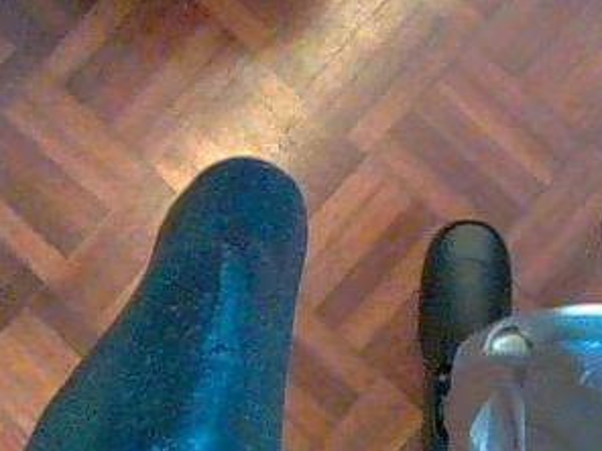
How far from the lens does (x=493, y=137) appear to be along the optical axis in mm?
634

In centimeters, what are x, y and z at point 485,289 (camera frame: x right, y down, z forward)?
(13.7, 4.8, 60.3)

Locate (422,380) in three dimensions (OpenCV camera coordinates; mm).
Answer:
(95, 121, 641)

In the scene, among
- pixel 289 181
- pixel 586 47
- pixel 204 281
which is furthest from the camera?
pixel 586 47

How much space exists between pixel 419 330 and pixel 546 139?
7.09 inches

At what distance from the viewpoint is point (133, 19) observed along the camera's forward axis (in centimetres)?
67.1

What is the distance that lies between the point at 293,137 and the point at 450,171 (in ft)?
0.418

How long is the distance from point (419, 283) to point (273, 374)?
22.56 inches

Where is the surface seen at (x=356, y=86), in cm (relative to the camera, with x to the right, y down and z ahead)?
(4.5, -11.1, 64.8)

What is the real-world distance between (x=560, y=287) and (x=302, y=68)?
0.268 m

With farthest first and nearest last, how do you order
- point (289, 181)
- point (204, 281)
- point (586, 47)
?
point (586, 47) > point (289, 181) > point (204, 281)

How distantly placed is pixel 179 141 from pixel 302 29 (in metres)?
0.132

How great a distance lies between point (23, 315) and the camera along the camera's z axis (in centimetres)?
67.8

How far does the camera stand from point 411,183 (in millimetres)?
642

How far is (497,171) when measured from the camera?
0.634 metres

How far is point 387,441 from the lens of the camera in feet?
2.109

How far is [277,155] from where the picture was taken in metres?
0.655

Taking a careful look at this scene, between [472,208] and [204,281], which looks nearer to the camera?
[204,281]

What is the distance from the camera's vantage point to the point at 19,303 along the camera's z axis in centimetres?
67.8

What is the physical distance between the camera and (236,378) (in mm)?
66

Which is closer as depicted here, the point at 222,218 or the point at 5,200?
the point at 222,218

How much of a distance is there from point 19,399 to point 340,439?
253mm
